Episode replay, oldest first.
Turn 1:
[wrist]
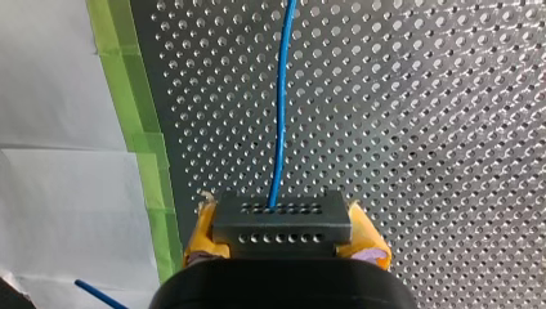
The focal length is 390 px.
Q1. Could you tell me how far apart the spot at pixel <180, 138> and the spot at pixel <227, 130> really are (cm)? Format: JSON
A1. {"value_cm": 6.1}

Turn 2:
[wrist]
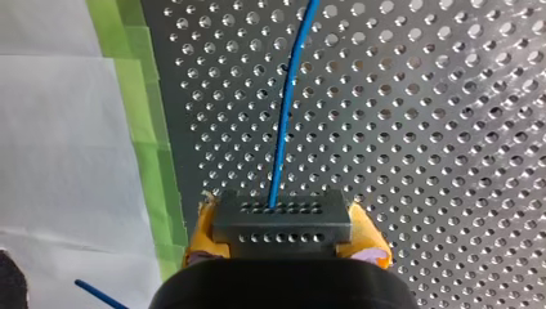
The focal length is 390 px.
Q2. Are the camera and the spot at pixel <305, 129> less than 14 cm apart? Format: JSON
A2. {"value": false}

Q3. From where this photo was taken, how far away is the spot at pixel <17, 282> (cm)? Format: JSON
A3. {"value_cm": 57.9}

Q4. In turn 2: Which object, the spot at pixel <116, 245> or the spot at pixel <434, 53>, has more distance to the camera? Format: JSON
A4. {"value": "spot at pixel <116, 245>"}

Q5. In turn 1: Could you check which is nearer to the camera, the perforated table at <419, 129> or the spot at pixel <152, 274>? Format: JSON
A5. {"value": "perforated table at <419, 129>"}

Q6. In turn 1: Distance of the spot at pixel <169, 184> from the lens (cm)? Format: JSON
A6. {"value_cm": 50.4}

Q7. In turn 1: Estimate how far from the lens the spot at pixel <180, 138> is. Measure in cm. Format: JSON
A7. {"value_cm": 47.3}

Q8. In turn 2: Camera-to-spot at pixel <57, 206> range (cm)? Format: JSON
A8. {"value_cm": 48.1}

